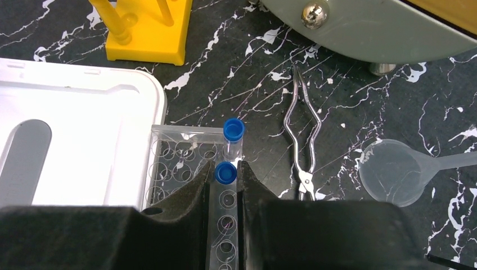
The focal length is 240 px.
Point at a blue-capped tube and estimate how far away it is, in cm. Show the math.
Position in the image: (234, 126)
Endpoints: (224, 139), (242, 139)
Apparent size = 242 - 224 = 18 px
Actual size ≈ 1.1 cm
Depth = focal length · actual size / apparent size = 240 · 1.1 / 18 = 14.7 cm
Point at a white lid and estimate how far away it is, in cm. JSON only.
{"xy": [100, 104], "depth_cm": 22.5}
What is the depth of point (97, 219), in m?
0.03
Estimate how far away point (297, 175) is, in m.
0.23
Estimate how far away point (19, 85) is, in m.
0.23
